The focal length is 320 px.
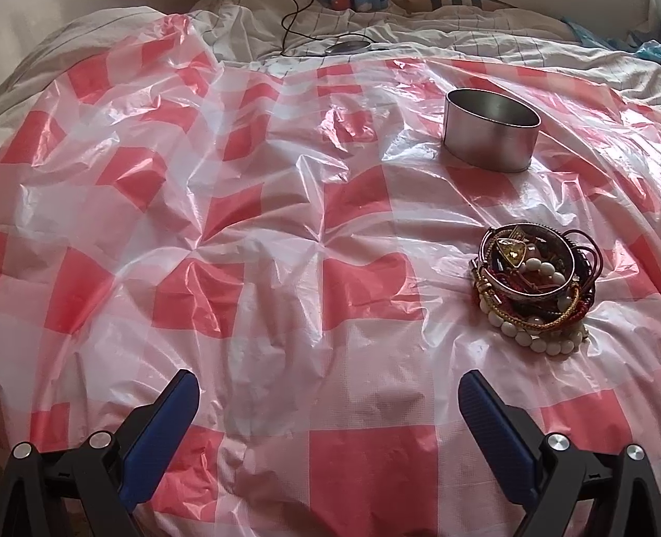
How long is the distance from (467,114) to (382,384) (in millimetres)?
244

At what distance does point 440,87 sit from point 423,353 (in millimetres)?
410

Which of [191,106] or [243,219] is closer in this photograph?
[243,219]

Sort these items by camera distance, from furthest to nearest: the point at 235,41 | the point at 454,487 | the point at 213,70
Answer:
the point at 235,41
the point at 213,70
the point at 454,487

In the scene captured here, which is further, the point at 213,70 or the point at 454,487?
the point at 213,70

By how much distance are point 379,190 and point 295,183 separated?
0.241 ft

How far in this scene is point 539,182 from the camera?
0.256 metres

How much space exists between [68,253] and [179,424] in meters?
0.177

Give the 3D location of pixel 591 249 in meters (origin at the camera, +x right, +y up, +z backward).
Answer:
(0.207, 0.018, -0.194)

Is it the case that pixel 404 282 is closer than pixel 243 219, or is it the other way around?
pixel 404 282

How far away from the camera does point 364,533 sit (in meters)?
0.107

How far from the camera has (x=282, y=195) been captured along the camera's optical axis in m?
0.270

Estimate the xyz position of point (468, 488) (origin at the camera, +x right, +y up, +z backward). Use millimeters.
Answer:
(63, -97, -110)

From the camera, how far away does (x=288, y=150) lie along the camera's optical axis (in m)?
0.304

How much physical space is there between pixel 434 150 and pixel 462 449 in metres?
0.269

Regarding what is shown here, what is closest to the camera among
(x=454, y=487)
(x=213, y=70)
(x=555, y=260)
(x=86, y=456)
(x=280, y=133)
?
(x=86, y=456)

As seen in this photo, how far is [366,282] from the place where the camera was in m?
0.200

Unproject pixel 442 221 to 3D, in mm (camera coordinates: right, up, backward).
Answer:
(84, 36, -233)

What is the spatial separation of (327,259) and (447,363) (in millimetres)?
108

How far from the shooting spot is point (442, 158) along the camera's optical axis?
0.943 feet

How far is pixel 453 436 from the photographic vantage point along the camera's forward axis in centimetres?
12.6

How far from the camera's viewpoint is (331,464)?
0.416ft

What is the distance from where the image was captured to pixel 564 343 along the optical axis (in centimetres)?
14.6
